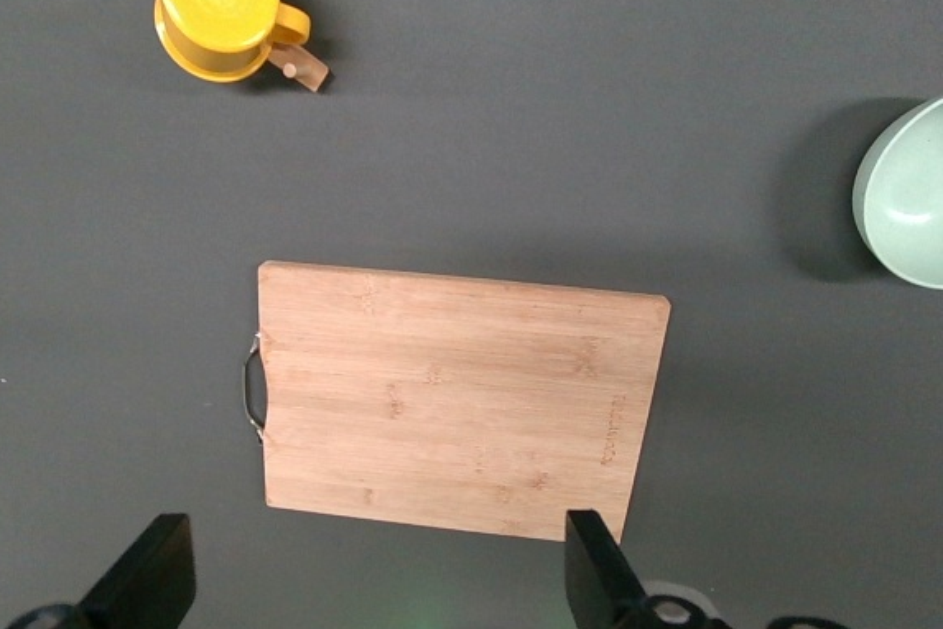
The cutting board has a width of 324 mm.
